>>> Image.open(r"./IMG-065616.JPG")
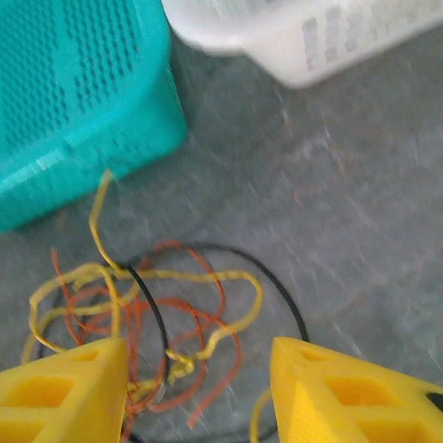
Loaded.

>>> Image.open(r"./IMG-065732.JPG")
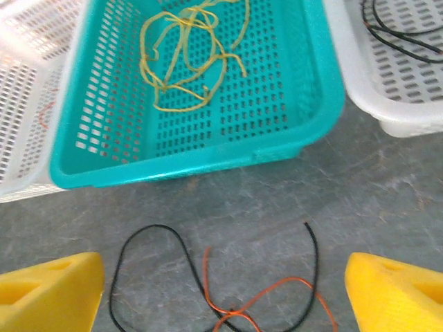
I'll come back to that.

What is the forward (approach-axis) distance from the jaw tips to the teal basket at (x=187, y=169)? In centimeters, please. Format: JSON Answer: {"result_cm": 10.4}
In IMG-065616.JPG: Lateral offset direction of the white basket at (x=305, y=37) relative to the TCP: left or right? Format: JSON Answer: {"result": "right"}
